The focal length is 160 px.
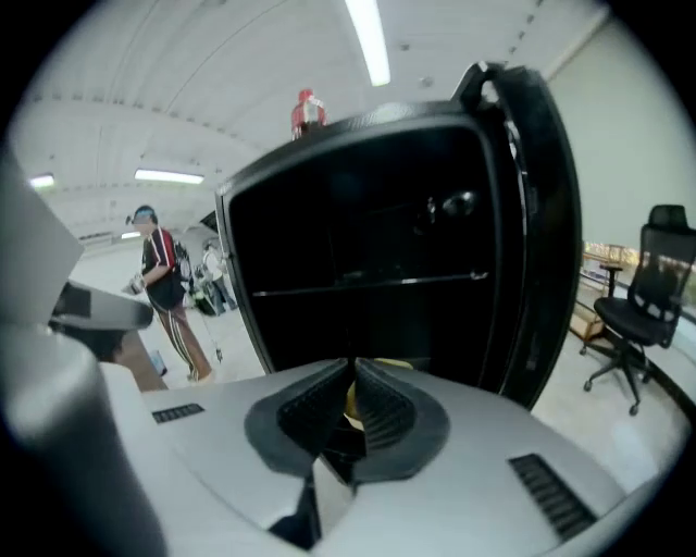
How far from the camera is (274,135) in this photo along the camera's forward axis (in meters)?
1.494

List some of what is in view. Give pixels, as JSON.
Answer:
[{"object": "yellow container", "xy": [351, 406]}, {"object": "fridge door", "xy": [534, 218]}]
